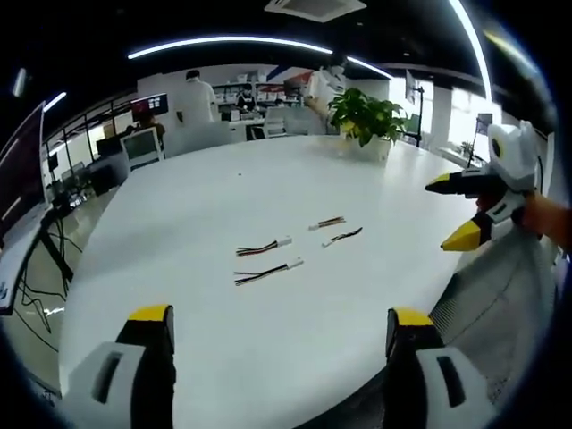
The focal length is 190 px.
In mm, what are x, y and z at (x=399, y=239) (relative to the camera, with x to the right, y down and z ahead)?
(218, 32, 312)

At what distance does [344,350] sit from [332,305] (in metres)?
0.063

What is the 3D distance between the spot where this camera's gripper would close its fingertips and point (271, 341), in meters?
0.094

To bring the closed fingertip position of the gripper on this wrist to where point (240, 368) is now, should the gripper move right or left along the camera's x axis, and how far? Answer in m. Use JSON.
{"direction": "left", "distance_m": 0.043}

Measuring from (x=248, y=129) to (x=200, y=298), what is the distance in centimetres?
350.6

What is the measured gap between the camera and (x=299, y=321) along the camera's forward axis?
0.641 ft

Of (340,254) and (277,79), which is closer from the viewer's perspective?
(340,254)

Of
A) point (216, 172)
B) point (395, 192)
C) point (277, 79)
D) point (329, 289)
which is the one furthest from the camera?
point (277, 79)

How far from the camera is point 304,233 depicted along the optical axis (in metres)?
0.332

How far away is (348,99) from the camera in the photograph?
0.654m

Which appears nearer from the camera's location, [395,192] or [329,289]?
[329,289]

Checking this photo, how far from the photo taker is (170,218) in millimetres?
381

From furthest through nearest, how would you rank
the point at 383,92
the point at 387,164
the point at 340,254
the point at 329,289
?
the point at 383,92, the point at 387,164, the point at 340,254, the point at 329,289

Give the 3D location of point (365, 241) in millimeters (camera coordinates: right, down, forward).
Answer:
(141, 34, 310)

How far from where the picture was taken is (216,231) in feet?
1.119

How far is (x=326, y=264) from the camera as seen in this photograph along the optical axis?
27.2cm

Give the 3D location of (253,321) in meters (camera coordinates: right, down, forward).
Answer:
(-0.038, 0.115, 0.195)

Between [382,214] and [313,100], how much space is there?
1.374 m

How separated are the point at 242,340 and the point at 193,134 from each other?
1.210 metres

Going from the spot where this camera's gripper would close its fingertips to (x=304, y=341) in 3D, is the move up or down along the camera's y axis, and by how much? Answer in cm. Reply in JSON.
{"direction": "down", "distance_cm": 7.9}

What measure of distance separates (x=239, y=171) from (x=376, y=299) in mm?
569

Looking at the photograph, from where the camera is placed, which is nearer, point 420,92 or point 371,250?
point 371,250

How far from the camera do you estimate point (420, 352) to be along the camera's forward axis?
5.0cm

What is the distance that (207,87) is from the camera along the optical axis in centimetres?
206.1

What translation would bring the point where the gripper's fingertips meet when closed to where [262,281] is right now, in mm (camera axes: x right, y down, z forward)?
(-29, 30, 122)

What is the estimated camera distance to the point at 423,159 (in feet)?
3.095

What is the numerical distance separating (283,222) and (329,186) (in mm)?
213
